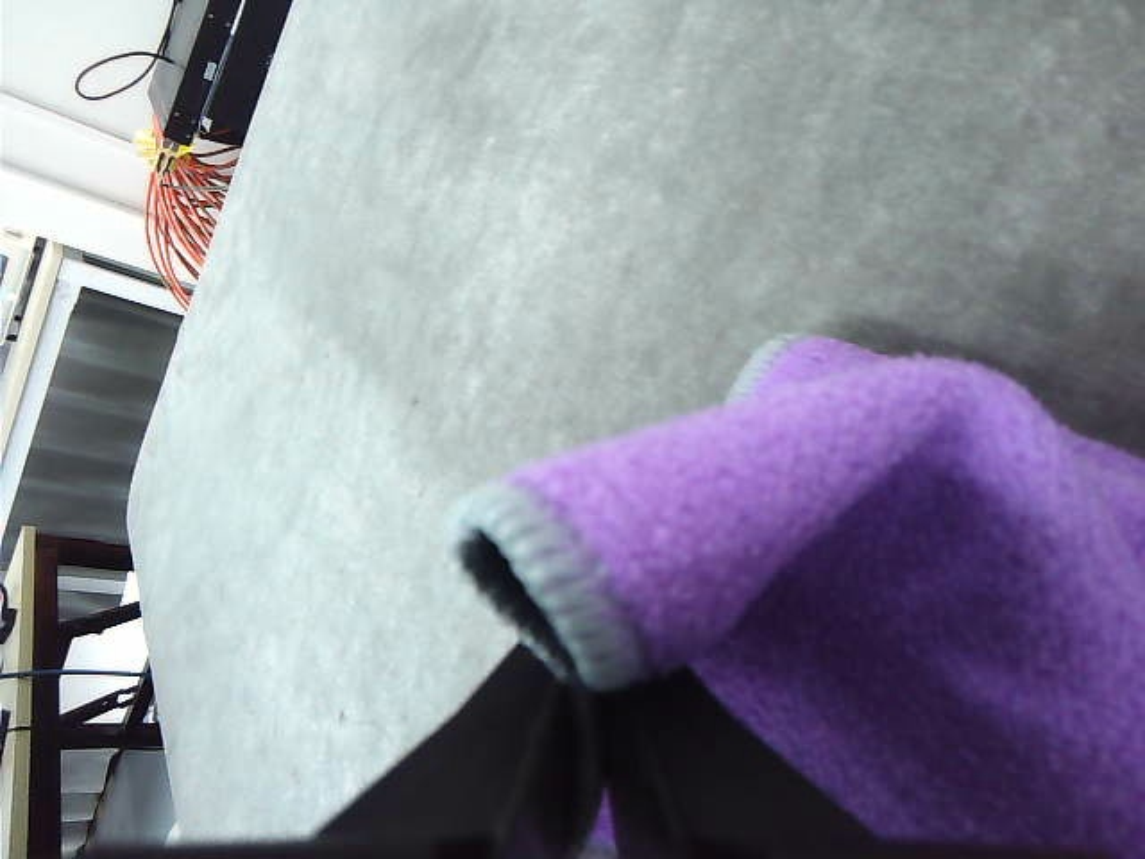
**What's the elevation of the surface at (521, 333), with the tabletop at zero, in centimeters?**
0.0

